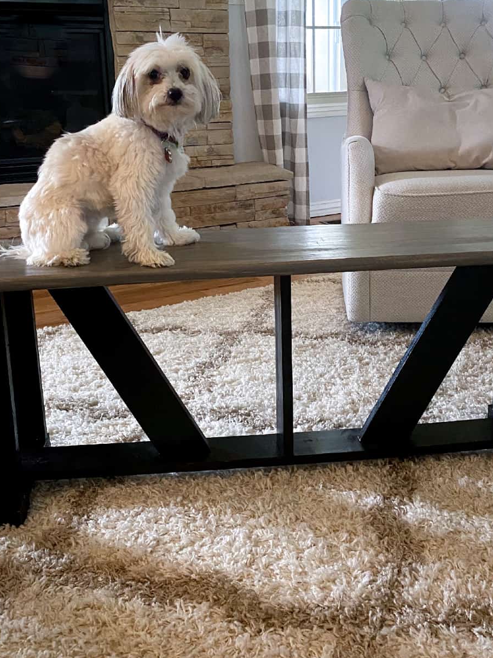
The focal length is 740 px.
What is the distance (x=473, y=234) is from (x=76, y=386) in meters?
1.14

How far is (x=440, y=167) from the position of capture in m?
2.62

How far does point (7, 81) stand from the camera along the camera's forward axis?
11.3ft

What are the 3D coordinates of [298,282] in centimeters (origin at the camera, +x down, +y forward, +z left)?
(-20, 313, -22)

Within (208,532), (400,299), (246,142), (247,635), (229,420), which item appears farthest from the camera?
(246,142)

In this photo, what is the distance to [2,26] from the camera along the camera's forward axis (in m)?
3.35

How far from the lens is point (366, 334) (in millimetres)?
2423

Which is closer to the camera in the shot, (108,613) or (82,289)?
(108,613)

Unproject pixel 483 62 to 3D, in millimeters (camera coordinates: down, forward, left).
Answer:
(-1025, 2797, -911)

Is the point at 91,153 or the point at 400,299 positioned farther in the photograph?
the point at 400,299

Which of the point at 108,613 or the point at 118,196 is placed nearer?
the point at 108,613

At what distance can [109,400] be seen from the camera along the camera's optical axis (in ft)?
6.51

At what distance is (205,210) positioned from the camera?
11.8 ft

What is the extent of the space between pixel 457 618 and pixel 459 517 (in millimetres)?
289

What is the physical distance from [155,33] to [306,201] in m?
1.22

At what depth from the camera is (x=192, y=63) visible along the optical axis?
1.48 meters

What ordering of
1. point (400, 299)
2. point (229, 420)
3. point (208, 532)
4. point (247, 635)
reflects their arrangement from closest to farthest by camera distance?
point (247, 635) < point (208, 532) < point (229, 420) < point (400, 299)

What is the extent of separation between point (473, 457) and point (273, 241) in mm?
647

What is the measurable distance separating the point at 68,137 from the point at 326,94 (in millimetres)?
3244

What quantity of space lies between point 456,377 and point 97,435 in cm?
98

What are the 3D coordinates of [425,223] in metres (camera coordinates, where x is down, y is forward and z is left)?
(-0.24, 1.70, -0.42)

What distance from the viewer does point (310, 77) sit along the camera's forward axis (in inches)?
176

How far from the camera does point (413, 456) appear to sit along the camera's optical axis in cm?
163
